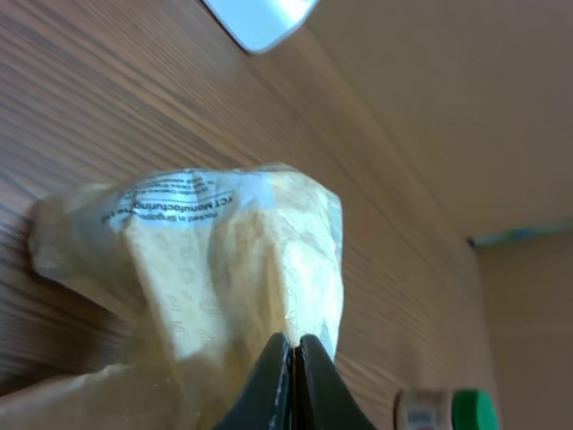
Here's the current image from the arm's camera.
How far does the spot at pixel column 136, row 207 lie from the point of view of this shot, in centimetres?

roughly 13.0 centimetres

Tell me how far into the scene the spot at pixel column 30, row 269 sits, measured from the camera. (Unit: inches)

roughly 7.1 inches

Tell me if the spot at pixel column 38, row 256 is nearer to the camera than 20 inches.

yep

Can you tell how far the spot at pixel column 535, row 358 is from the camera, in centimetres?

roughly 73.9 centimetres

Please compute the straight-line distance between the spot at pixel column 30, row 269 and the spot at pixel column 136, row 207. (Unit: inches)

roughly 3.5 inches

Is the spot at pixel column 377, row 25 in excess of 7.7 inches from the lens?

yep

